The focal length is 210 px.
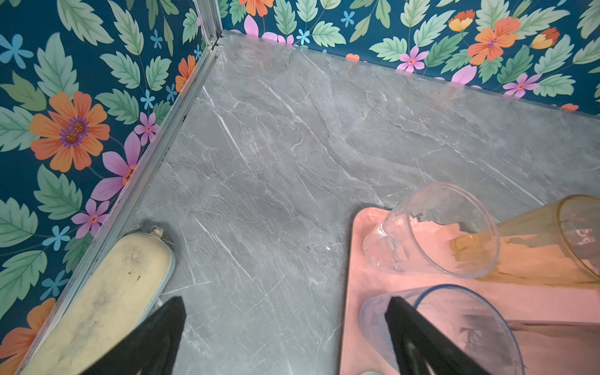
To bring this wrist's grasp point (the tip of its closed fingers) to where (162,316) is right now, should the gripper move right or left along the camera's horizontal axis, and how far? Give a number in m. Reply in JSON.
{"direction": "left", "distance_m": 0.051}

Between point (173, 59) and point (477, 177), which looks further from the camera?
point (173, 59)

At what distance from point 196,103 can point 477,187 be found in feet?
1.770

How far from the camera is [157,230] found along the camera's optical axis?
0.939 feet

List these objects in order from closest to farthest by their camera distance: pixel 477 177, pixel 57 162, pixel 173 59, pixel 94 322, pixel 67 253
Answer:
pixel 94 322 < pixel 57 162 < pixel 67 253 < pixel 477 177 < pixel 173 59

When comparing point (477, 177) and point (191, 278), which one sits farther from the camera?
point (477, 177)

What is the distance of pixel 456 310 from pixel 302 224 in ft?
0.646

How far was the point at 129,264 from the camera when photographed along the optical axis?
24.7 cm

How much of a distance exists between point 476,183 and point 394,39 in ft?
1.059

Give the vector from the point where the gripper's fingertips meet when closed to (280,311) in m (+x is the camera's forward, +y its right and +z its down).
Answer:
(0.184, -0.013, 0.102)

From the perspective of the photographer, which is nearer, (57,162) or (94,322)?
(94,322)

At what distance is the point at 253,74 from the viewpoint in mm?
449

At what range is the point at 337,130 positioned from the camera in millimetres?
402

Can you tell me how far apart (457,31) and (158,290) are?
662mm

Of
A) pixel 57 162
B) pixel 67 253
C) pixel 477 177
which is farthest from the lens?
pixel 477 177

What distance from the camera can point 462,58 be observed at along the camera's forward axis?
1.484 feet

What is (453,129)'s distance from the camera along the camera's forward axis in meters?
0.422

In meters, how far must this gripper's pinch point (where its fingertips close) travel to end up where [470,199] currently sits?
0.210

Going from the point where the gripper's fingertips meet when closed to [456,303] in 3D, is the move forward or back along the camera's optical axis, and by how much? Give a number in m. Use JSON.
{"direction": "forward", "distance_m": 0.085}

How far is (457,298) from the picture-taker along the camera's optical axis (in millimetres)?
176

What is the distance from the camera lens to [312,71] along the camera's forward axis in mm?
466

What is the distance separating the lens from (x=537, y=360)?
22.7 centimetres

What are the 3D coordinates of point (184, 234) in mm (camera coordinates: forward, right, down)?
(310, -155, 64)

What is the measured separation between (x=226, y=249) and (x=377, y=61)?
505mm

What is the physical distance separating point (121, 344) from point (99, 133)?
0.361 metres

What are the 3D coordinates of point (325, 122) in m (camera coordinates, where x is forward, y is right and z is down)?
(0.408, 0.068, -0.121)

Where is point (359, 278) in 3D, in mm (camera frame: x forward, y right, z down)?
(299, 98, 121)
